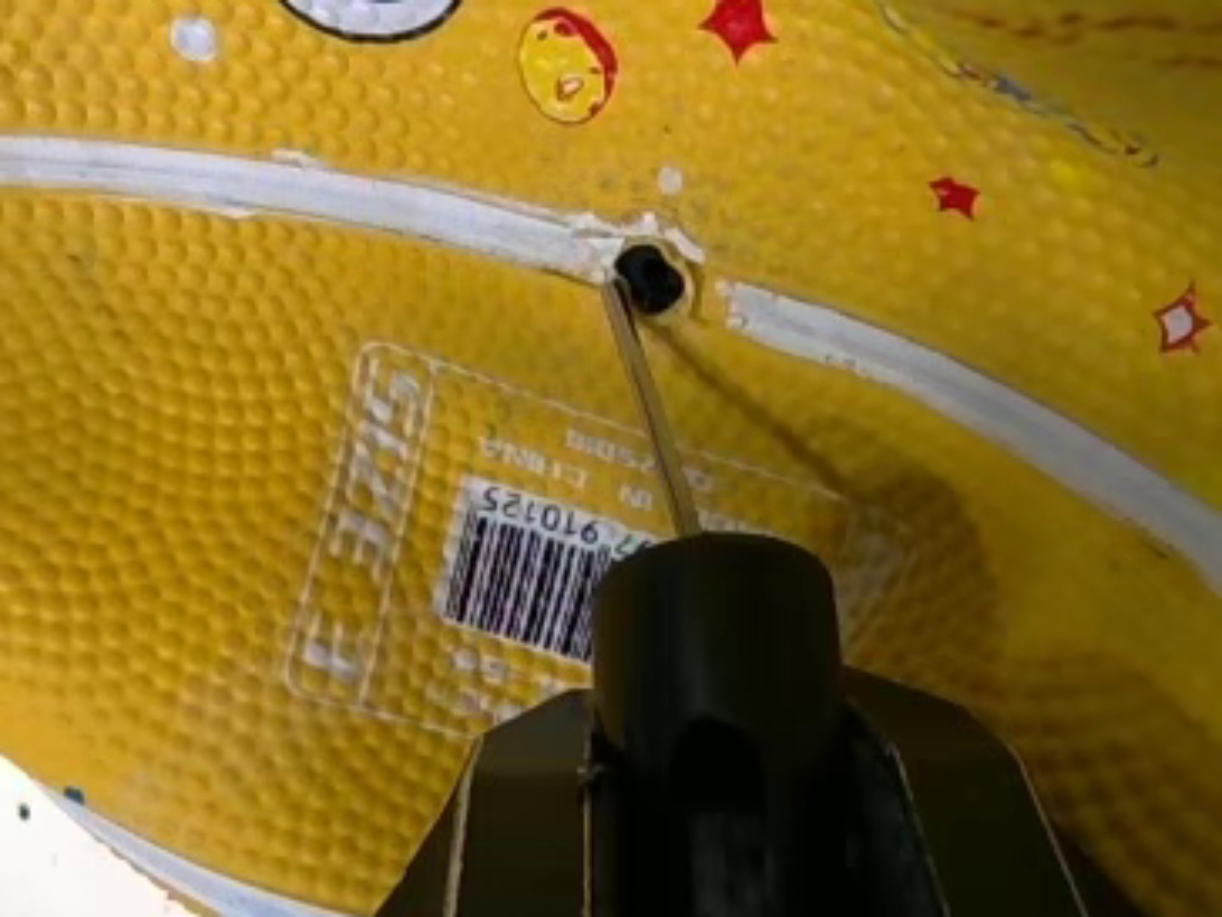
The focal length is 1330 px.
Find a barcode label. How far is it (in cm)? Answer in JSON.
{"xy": [528, 565], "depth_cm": 11.4}
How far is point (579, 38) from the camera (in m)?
0.099
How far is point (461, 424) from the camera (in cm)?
11.4
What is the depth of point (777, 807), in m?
0.082
